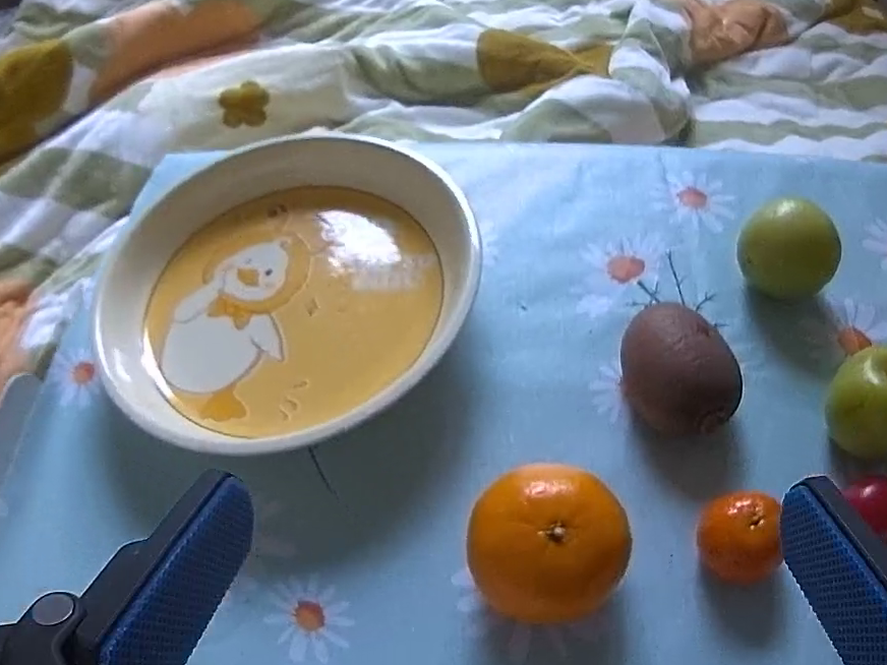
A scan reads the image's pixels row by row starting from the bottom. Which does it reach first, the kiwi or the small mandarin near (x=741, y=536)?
the small mandarin
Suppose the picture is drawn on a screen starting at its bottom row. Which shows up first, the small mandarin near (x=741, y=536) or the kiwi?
the small mandarin
